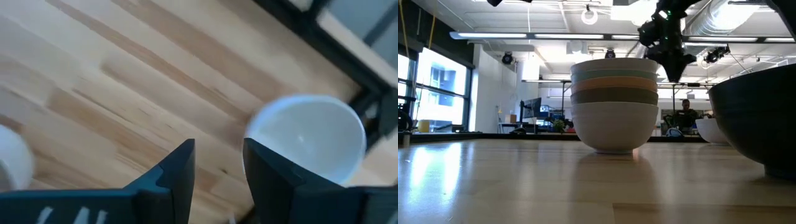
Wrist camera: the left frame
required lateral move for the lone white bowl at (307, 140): right
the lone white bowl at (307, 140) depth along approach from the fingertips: 18.4 cm
